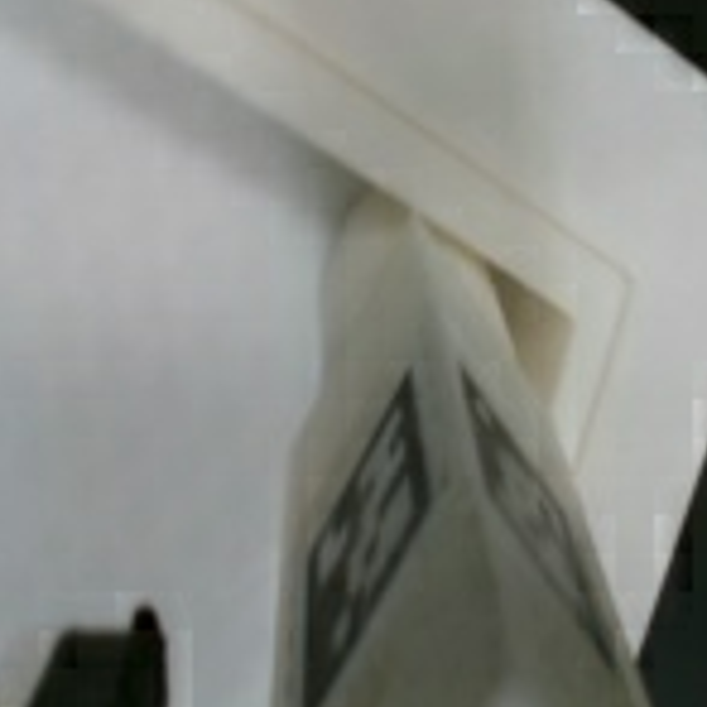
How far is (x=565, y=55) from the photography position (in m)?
0.11

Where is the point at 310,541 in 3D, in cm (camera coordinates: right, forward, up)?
(-0.5, 9.7, -1.3)

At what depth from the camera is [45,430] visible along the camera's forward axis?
5.75 inches

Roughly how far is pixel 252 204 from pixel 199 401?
0.02 m

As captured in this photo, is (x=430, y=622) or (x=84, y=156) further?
(x=84, y=156)

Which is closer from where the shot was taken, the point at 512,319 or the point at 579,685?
the point at 579,685

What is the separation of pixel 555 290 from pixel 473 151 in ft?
0.06

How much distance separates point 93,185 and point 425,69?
0.202 ft

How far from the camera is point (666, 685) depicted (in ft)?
0.55

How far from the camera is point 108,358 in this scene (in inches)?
5.64

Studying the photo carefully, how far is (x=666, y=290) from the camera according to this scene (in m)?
0.12

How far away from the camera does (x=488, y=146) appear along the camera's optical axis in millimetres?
111

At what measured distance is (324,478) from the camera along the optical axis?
102 millimetres

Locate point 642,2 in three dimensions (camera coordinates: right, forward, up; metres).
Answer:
(0.053, 0.134, 0.036)

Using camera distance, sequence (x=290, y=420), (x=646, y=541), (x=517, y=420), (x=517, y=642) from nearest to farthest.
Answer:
(x=517, y=642) → (x=517, y=420) → (x=646, y=541) → (x=290, y=420)

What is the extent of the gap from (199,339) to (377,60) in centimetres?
5.2

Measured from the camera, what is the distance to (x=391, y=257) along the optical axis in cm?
11.6

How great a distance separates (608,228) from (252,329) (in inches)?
2.57

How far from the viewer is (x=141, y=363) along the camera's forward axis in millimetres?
144

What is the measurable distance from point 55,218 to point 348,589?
0.08 m

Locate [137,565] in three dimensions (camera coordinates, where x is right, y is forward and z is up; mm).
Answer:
(-41, 153, -23)

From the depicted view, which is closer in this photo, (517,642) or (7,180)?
(517,642)

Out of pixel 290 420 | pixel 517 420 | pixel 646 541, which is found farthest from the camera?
pixel 290 420
